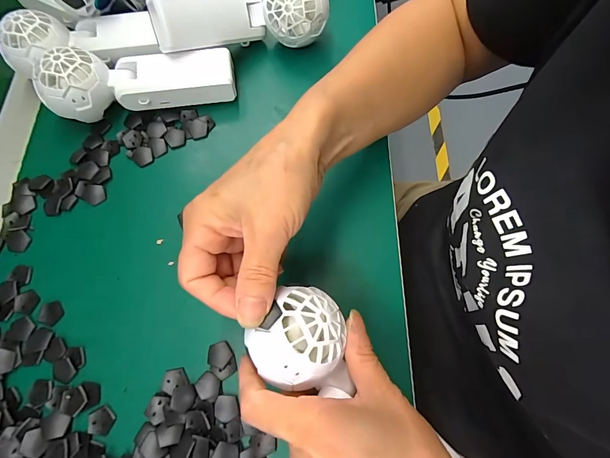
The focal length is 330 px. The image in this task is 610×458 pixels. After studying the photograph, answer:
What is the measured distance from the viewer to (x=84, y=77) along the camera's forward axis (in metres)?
0.288

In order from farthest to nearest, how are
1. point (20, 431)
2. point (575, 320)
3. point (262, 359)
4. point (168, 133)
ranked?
point (168, 133)
point (20, 431)
point (262, 359)
point (575, 320)

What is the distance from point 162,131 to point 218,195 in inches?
7.09

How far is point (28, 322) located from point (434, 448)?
11.92 inches

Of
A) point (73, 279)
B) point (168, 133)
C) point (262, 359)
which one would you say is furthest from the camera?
point (168, 133)

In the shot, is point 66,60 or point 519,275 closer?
point 519,275

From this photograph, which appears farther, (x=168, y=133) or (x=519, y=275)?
(x=168, y=133)

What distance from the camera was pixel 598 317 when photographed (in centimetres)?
14.0

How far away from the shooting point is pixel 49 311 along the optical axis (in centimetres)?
27.1

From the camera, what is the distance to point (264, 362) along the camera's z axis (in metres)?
0.194

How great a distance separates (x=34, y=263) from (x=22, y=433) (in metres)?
0.128

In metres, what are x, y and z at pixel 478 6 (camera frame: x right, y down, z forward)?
(0.122, -0.157, 0.236)

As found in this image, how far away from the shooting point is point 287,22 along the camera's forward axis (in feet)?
1.018

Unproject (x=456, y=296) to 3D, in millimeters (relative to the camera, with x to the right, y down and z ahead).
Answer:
(125, 56, 277)

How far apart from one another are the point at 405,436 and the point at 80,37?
0.414 m

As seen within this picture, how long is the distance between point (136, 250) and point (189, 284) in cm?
12.3

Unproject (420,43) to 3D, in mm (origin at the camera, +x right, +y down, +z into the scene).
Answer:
(87, -140, 253)

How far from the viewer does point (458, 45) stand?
25.8cm

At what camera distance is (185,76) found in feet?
1.000

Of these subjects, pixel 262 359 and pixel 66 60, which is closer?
pixel 262 359

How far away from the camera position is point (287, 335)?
0.187 metres

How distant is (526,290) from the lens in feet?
0.545

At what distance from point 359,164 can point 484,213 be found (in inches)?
4.38
